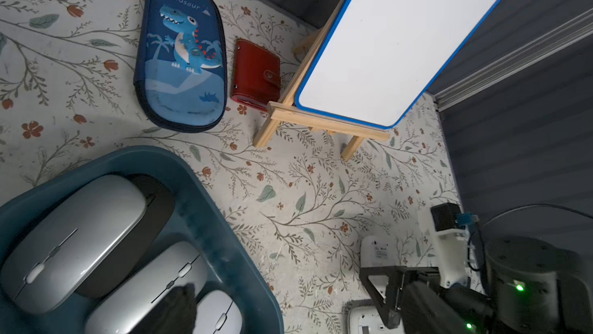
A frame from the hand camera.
Suppose the mouse is slid to the right in the camera's view while the gripper stays still. Relative to the gripper, is the mouse moving toward it or away from it?
(A) away from it
(B) toward it
(B) toward it
For the blue dinosaur-print case located at [180, 79] to come early in a sideways sweep across the picture, which side should the sweep start on, left or right?
(A) right
(B) left
(B) left
